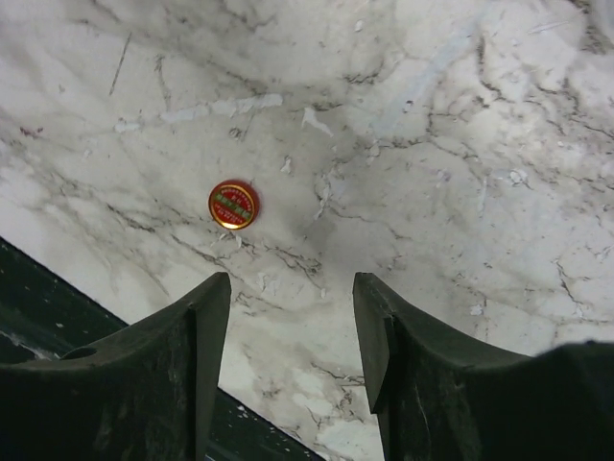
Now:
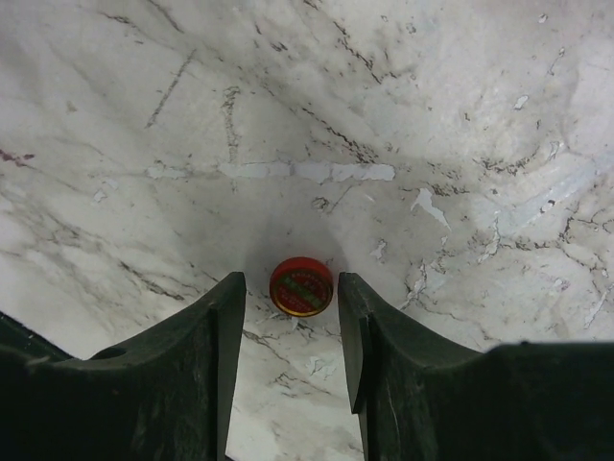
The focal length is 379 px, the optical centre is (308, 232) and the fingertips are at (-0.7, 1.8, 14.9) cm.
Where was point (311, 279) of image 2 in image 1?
[236, 193]
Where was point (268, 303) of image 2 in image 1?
[215, 226]
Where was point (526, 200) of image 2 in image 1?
[388, 104]
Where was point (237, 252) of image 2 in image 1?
[185, 183]
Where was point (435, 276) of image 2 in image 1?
[336, 182]
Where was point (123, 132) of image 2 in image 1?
[95, 101]
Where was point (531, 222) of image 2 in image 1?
[398, 122]
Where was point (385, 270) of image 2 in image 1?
[296, 183]
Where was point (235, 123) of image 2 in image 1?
[165, 81]
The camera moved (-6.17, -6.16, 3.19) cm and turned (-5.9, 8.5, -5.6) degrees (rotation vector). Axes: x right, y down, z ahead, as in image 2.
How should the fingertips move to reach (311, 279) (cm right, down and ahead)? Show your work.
Match in image 1: (236, 193)
Lens distortion: small
With the camera's turn undone = (236, 193) rotated by (5.9, -8.5, 5.6) degrees = (180, 140)
Parallax in y = 140 - 279 = -139 px
Pixels from centre = 140 - 232 = -92 px
Depth = (focal length * move down - pixels from centre * move ahead) / parallax = (379 * (-6.16) - (-92) * 3.19) / (-139) = (-2334.64 - (-293.48)) / (-139) = -2041.16 / (-139) = 14.7 cm
Right of the camera = (x - centre x) * depth / focal length = (311 - 308) * 14.7 / 379 = 0.1 cm
Down from the camera = (y - centre y) * depth / focal length = (279 - 232) * 14.7 / 379 = 1.8 cm
Offset = (right, down, depth) - fingertips = (0.1, 1.8, 14.7) - (-0.7, 1.8, 14.9) = (0.8, 0.0, -0.2) cm
Is that point where the fingertips would close? yes
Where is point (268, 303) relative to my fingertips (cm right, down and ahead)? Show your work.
Match in image 1: (215, 226)
Lens distortion: small
With the camera's turn undone = (215, 226) rotated by (5.9, -8.5, 5.6) degrees = (155, 173)
Parallax in y = 173 - 303 = -130 px
Pixels from centre = 173 - 232 = -59 px
Depth = (focal length * move down - pixels from centre * move ahead) / parallax = (379 * (-6.16) - (-59) * 3.19) / (-130) = (-2334.64 - (-188.21)) / (-130) = -2146.43 / (-130) = 16.5 cm
Right of the camera = (x - centre x) * depth / focal length = (268 - 308) * 16.5 / 379 = -1.7 cm
Down from the camera = (y - centre y) * depth / focal length = (303 - 232) * 16.5 / 379 = 3.1 cm
Offset = (right, down, depth) - fingertips = (-1.7, 3.1, 16.5) - (-0.7, 1.8, 14.9) = (-1.0, 1.3, 1.6) cm
Is that point where the fingertips would close? no
